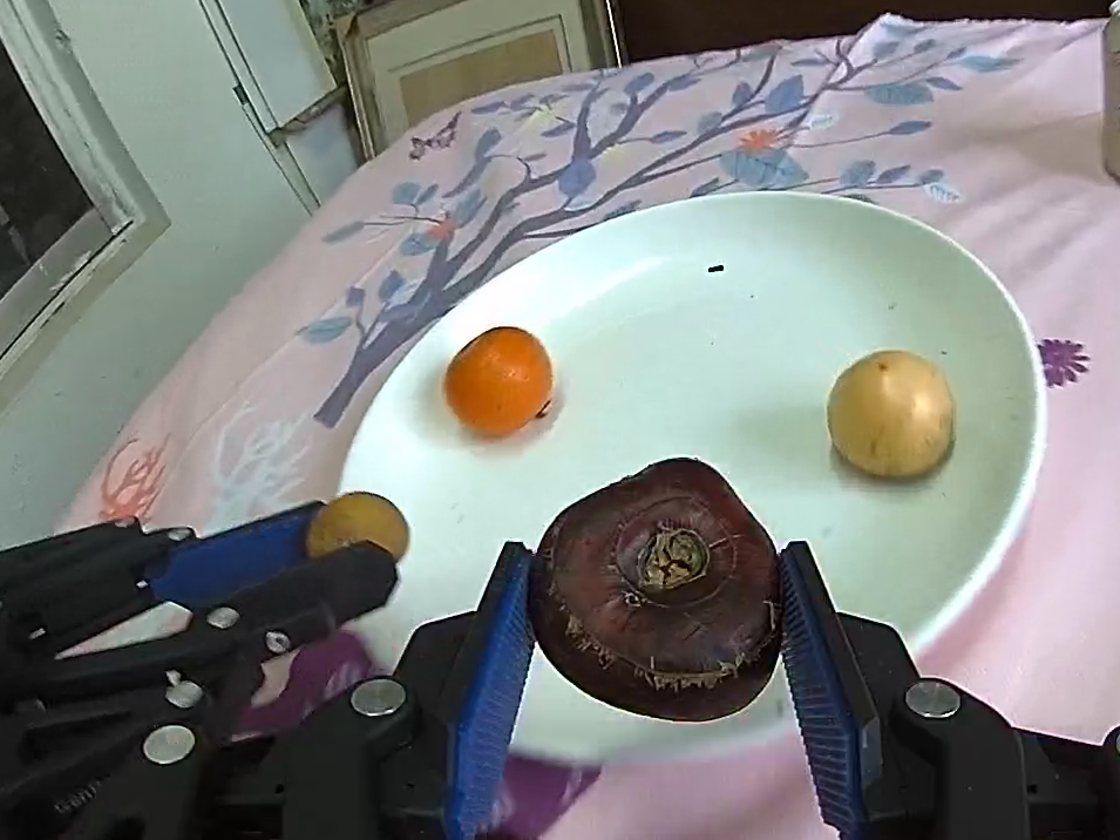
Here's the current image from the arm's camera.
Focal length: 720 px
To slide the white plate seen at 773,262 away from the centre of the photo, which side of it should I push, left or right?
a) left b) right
a
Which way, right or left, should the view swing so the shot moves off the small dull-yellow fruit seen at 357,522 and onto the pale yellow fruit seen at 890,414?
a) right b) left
a
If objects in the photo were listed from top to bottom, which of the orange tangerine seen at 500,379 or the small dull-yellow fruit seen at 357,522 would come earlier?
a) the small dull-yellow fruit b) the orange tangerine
b
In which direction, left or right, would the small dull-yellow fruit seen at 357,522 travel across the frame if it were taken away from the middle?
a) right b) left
b
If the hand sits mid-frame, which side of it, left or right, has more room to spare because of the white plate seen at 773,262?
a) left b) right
a
